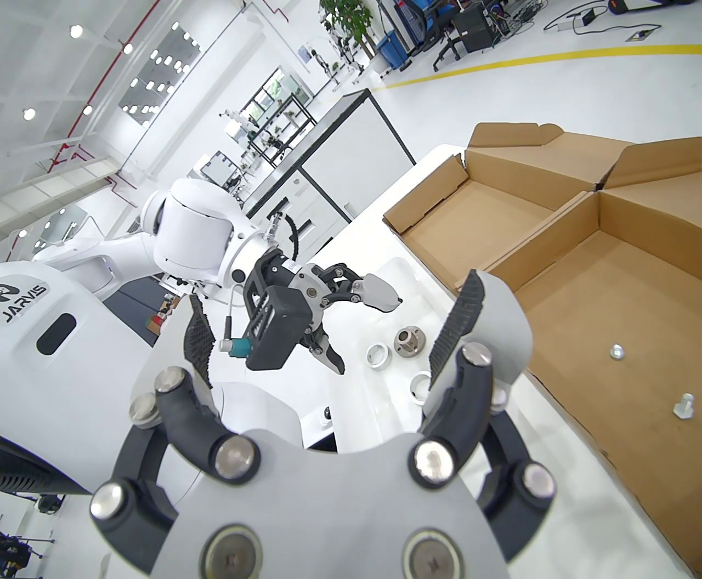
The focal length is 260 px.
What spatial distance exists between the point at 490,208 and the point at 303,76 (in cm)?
596.4

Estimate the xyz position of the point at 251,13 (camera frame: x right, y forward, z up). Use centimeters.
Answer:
(-147.3, 441.4, 475.1)

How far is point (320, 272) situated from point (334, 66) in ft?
19.346

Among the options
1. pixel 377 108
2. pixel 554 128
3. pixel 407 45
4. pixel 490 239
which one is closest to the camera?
pixel 490 239

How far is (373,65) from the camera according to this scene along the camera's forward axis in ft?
14.523

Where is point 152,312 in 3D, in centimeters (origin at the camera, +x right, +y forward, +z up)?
(-263.9, 381.0, -45.6)

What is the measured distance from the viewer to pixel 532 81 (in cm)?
177.5

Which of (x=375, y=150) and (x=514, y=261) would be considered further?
(x=375, y=150)

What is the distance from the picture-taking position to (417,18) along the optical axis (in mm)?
3451

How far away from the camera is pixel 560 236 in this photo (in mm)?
335

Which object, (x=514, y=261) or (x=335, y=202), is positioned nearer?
(x=514, y=261)

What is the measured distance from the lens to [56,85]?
3702 millimetres

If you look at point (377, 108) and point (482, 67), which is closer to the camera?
point (377, 108)

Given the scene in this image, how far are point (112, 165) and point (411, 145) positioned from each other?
603.5 centimetres

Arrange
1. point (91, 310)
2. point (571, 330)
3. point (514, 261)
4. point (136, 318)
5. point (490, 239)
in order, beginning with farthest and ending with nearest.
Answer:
point (136, 318) > point (490, 239) > point (91, 310) > point (514, 261) > point (571, 330)

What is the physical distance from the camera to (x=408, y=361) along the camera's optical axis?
427mm

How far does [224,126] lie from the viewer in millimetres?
5204

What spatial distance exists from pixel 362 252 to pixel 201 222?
1.627ft

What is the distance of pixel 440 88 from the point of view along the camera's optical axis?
2.854 metres

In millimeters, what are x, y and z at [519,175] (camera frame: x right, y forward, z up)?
(320, 439, 184)

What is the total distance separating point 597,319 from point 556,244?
11.0 cm

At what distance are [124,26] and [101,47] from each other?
502 mm

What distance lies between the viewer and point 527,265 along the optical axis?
35.1cm
